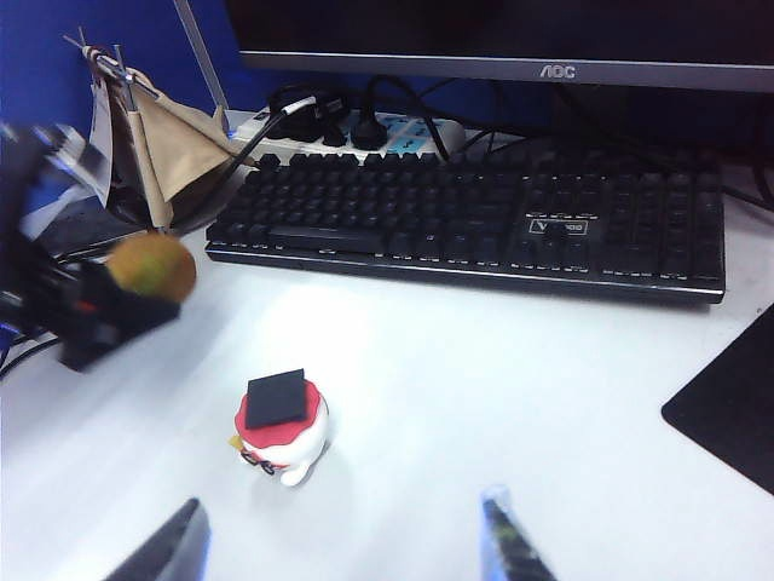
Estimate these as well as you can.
Query: Figure out the distance from the fingertips to the kiwi at pixel x=155, y=268. Answer in a sentence.
Result: It measures 30.2cm.
Query: how much left or right till im lined up with the doll at pixel x=281, y=426
Tell me briefly.
Result: Something like 6.0cm left.
Query: How far must you still advance to be level with the doll at pixel x=281, y=426? Tell me briefly.
Result: Close to 16.6cm.
